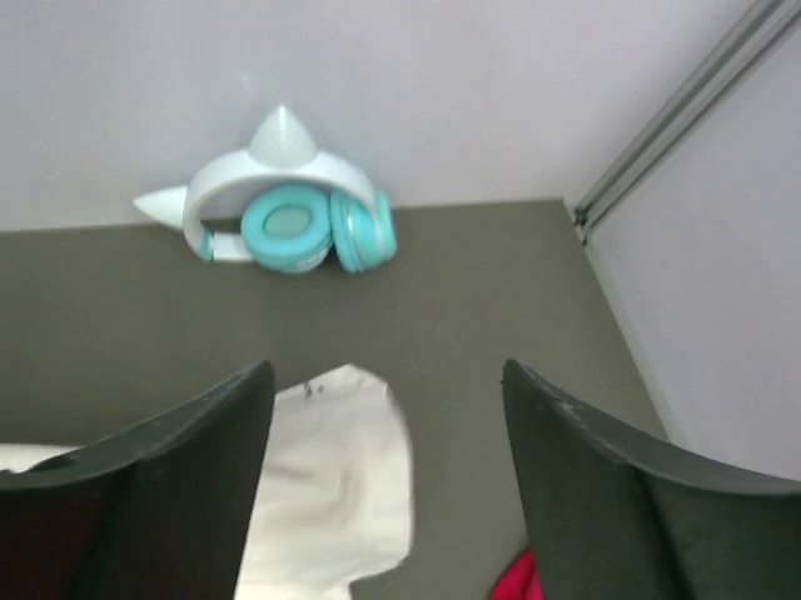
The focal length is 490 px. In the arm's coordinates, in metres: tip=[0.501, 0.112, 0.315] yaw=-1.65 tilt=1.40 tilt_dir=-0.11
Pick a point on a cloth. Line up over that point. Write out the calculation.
Cloth: pixel (332, 506)
Going straight down, the gripper lands at: (319, 500)
Gap right in the picture ~ 0.010 m
Gap up in the picture ~ -0.004 m
Picture right, in the arm's axes = (cos(yaw), sin(yaw)) = (cos(-1.65), sin(-1.65)) = (-0.079, -0.997)
Picture up, in the arm's axes = (-sin(yaw), cos(yaw)) = (0.997, -0.079)
Move = gap right * picture right + gap up * picture up = 0.010 * (-0.079, -0.997) + (-0.004) * (0.997, -0.079) = (-0.005, -0.010) m
Target = tip + move = (0.501, 0.112) + (-0.005, -0.010) = (0.496, 0.102) m
Distance to move = sqrt((-0.005)**2 + (-0.010)**2) = 0.011 m
Lined up before moving (within 0.02 m)? 0.011 < 0.02, so yes
